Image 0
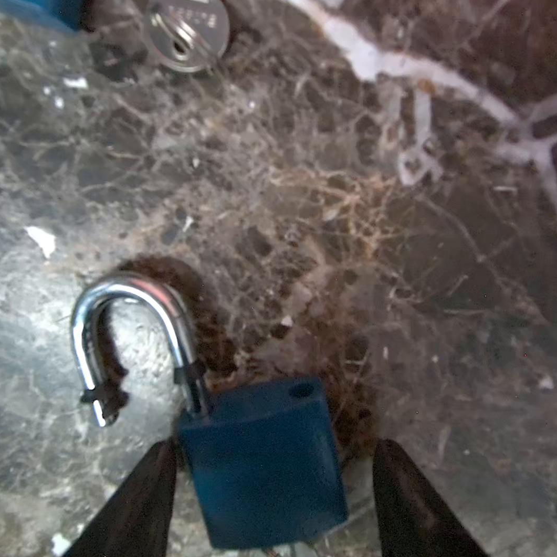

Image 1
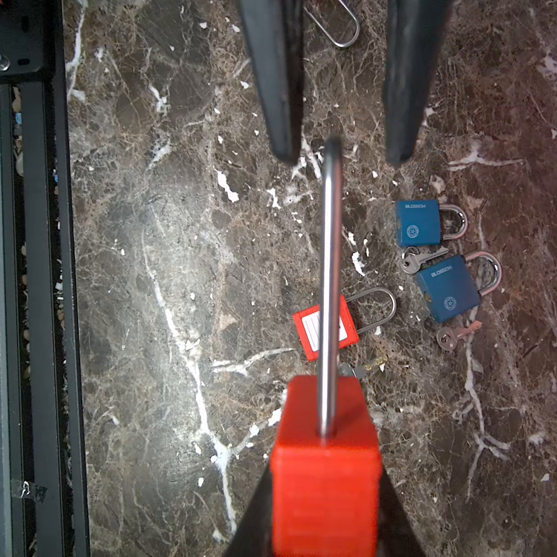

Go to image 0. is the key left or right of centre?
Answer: left
